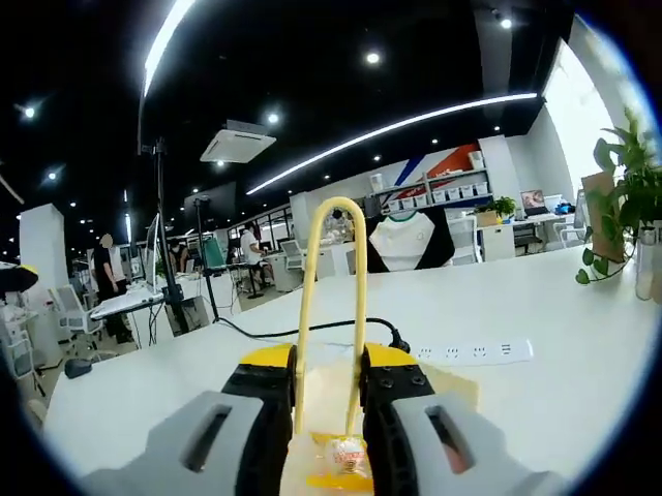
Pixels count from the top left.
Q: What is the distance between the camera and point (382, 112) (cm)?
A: The camera is 299.0 cm from point (382, 112).
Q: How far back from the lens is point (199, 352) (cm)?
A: 36.8 cm, roughly.
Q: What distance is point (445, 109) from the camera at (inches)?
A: It's roughly 91.6 in from the lens.
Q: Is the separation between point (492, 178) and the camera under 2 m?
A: no
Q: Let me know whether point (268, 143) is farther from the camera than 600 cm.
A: no
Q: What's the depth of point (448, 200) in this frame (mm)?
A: Roughly 3877 mm from the viewpoint.
